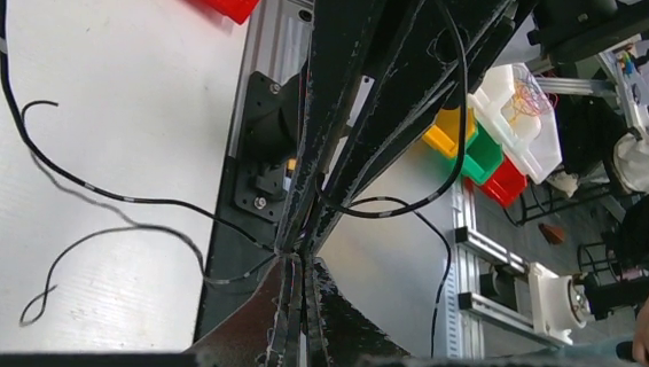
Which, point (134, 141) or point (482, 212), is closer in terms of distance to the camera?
point (134, 141)

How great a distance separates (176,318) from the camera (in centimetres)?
47.9

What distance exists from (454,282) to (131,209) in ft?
2.045

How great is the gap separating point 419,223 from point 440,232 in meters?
0.075

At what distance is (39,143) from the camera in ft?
1.426

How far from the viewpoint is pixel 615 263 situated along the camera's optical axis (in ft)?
13.883

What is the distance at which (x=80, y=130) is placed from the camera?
46.8cm

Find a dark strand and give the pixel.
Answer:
(115, 196)

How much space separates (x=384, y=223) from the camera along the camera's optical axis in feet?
2.636

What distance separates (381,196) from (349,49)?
27.22 inches

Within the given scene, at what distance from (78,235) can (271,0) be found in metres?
0.474

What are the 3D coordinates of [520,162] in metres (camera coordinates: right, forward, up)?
(0.406, 1.043, 0.044)

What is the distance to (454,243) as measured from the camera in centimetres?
95.2

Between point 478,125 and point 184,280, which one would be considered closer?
point 184,280

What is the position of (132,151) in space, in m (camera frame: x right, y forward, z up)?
(-0.197, 0.501, 0.032)

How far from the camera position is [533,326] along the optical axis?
41.74 inches

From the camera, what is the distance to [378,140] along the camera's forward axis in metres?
0.140

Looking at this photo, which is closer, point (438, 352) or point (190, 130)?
point (190, 130)
